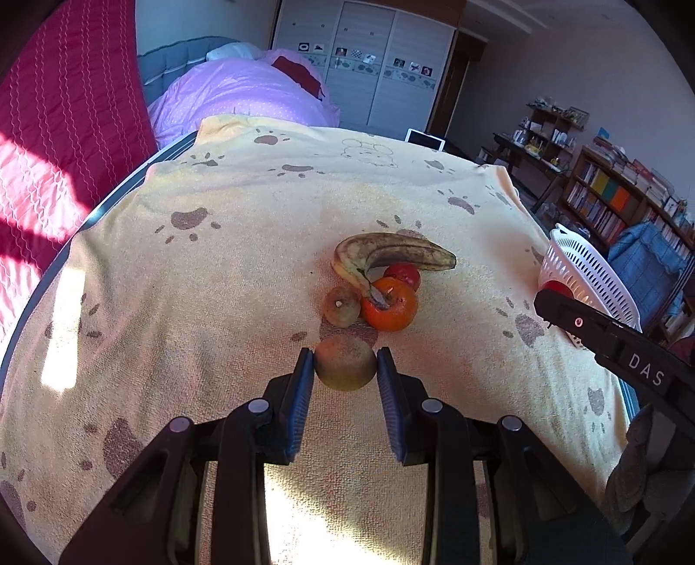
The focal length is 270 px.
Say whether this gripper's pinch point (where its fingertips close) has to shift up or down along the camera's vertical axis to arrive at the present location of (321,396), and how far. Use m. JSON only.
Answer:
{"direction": "down", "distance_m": 0.031}

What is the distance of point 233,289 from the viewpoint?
190 mm

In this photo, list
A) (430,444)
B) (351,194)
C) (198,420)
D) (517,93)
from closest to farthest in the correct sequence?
(430,444) → (198,420) → (351,194) → (517,93)

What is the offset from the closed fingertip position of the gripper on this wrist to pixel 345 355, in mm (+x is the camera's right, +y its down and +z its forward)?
(0, -5, -18)

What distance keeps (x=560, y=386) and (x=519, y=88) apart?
13.553 feet

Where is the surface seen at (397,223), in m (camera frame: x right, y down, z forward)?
(0.059, -0.072, 0.294)

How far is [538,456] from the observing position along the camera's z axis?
0.05 metres

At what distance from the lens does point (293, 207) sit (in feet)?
0.88

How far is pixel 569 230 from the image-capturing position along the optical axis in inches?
10.57

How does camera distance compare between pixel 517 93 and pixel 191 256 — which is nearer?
pixel 191 256

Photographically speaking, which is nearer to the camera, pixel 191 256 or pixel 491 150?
pixel 191 256

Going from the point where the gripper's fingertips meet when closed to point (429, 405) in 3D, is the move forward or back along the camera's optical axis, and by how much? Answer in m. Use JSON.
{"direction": "back", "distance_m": 0.055}

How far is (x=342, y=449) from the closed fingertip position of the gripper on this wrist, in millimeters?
55

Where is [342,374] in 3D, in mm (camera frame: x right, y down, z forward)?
(-1, 38, 110)

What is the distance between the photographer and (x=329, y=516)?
100mm

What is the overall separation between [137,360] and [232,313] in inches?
3.05

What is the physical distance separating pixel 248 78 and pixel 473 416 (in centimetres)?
139.3

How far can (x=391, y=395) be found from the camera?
0.279 feet

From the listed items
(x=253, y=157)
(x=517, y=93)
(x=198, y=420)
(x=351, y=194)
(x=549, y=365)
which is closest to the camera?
(x=198, y=420)

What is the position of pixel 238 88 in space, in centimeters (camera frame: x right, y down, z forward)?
(-45.0, -83.5, 83.3)

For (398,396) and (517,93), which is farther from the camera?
(517,93)

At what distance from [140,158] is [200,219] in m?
0.86

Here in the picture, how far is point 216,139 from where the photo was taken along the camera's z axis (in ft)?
1.26

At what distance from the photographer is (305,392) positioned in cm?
9.3

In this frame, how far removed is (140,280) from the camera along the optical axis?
17.3 centimetres

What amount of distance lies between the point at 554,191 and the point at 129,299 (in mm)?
2825

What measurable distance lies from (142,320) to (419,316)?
0.21 meters
